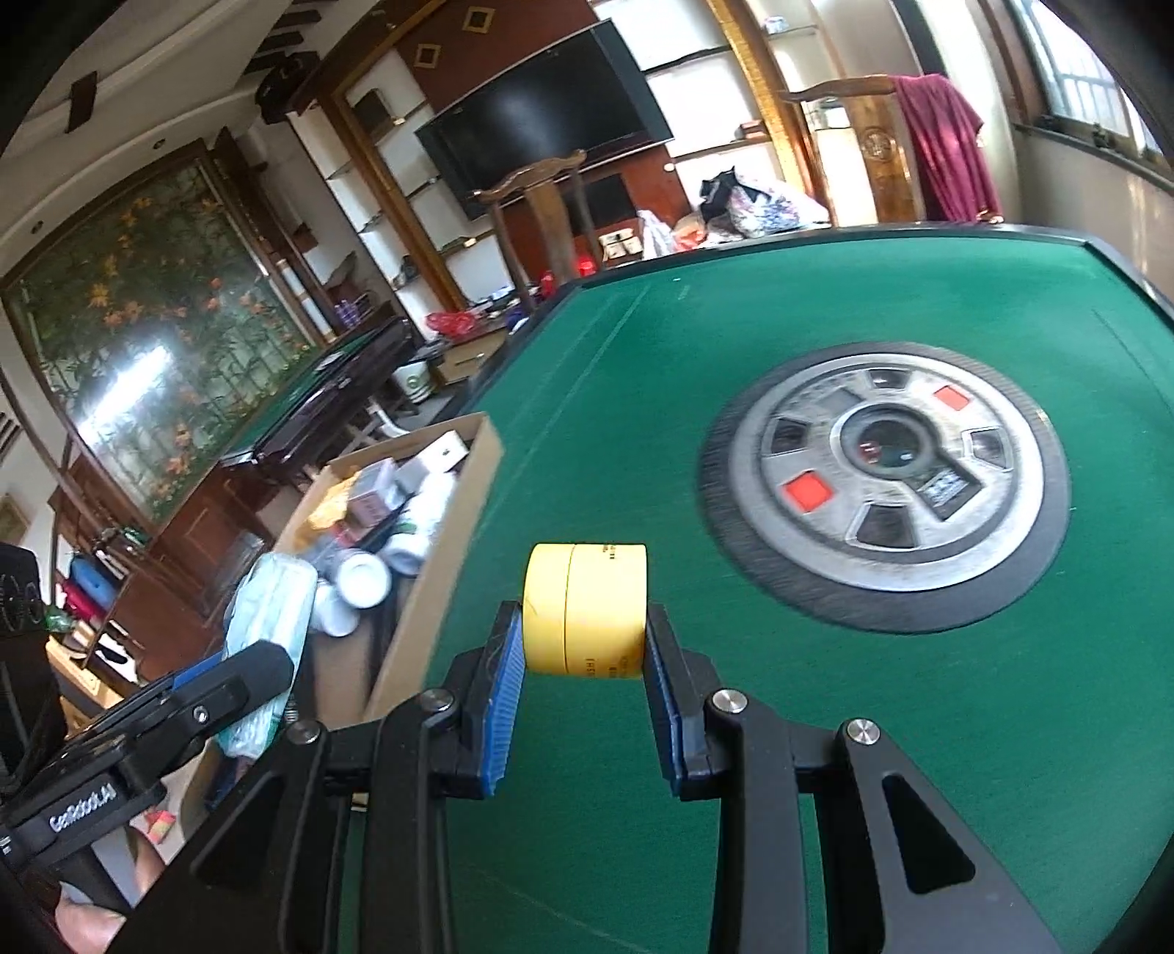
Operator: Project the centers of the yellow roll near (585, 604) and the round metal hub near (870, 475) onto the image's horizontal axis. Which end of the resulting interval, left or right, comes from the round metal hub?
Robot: right
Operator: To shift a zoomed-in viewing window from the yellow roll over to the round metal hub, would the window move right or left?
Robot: right
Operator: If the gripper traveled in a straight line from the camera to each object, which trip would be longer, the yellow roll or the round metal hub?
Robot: the round metal hub
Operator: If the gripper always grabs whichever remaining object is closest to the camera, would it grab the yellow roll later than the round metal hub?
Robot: no
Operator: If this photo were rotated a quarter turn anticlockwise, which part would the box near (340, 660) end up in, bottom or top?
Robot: bottom
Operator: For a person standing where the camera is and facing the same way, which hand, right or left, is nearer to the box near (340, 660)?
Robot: left
